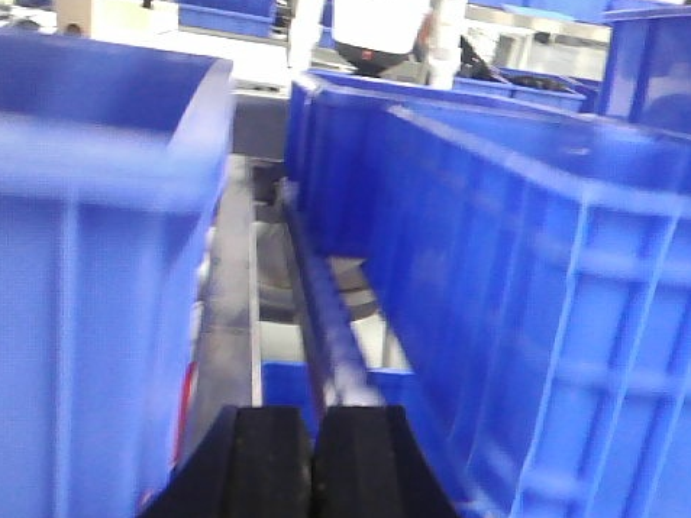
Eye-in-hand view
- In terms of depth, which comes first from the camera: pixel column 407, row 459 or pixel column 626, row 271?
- Pixel column 407, row 459
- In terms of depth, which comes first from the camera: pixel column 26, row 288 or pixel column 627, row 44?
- Pixel column 26, row 288
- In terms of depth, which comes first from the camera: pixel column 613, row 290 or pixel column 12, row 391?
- Pixel column 12, row 391
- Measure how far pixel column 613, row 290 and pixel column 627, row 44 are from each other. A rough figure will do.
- Approximately 824 mm
